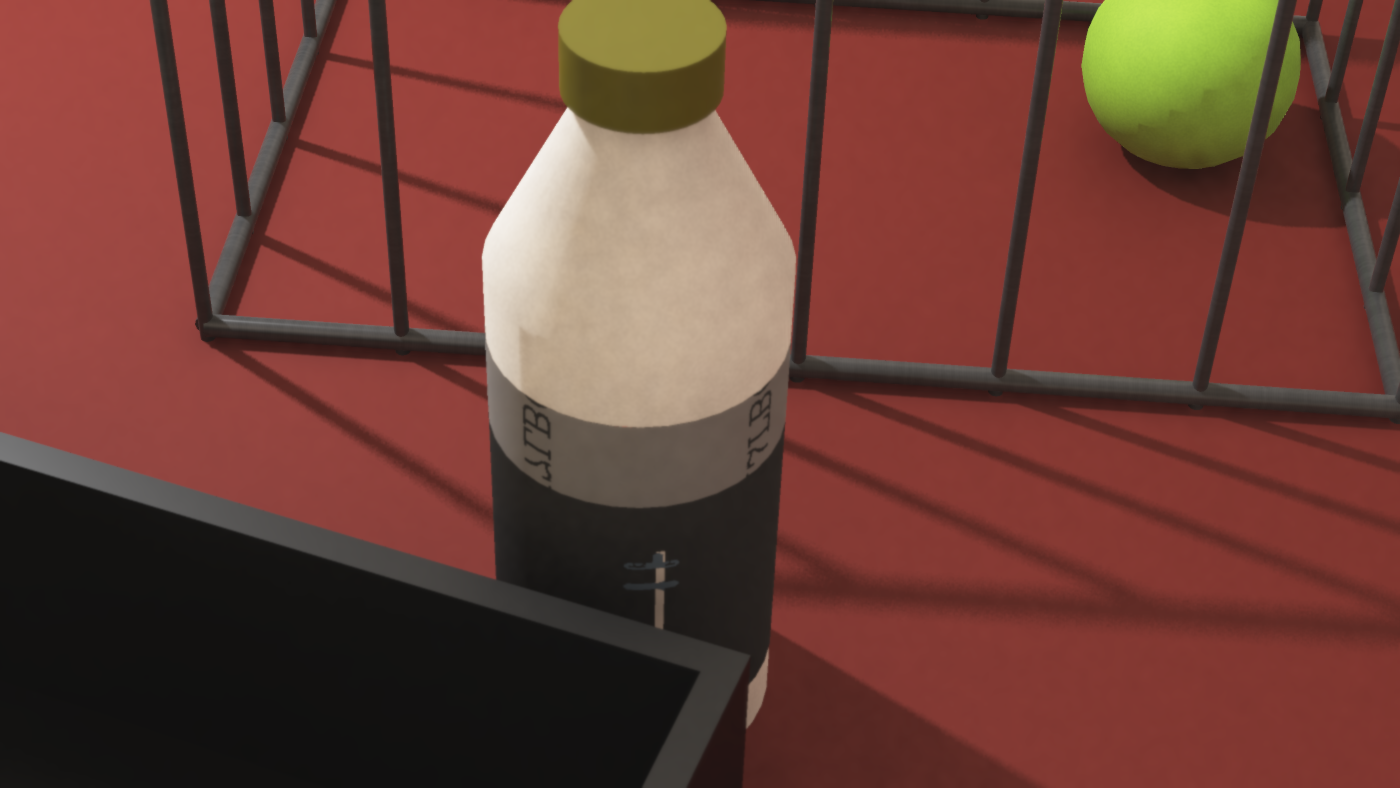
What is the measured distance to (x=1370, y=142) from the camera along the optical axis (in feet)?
2.118

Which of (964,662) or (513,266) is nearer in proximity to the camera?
(513,266)

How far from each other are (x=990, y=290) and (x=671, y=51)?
9.63 inches

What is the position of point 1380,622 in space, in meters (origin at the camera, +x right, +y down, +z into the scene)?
(0.160, 0.054, 0.539)

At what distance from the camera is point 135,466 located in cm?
56.8

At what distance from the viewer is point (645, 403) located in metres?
0.427

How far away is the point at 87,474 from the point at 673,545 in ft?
0.386

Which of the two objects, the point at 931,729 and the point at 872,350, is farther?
the point at 872,350

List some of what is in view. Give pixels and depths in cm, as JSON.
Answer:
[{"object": "bottle", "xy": [641, 341], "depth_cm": 41.9}]

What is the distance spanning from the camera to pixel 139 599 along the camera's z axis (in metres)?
0.471

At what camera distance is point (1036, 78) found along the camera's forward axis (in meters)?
0.533

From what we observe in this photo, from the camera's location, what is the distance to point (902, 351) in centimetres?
60.9

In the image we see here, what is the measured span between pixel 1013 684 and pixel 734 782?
103mm

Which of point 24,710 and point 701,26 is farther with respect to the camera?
point 24,710

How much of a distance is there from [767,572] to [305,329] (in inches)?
6.82

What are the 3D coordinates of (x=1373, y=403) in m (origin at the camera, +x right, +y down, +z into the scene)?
(0.173, 0.002, 0.589)

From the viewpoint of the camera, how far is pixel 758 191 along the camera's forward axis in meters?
0.433

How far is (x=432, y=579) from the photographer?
0.437 meters
